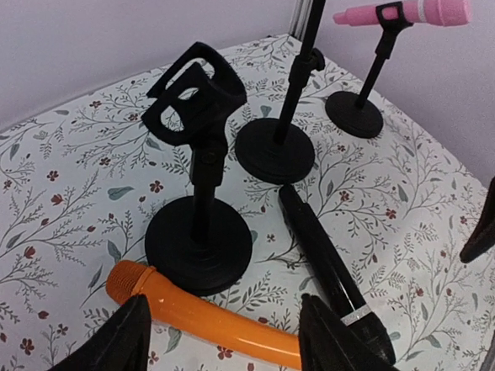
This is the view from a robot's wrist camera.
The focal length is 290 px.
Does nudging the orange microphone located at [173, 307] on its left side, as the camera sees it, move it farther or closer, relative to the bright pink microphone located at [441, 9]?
closer
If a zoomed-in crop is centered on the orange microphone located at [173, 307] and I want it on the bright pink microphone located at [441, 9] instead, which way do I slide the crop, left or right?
right
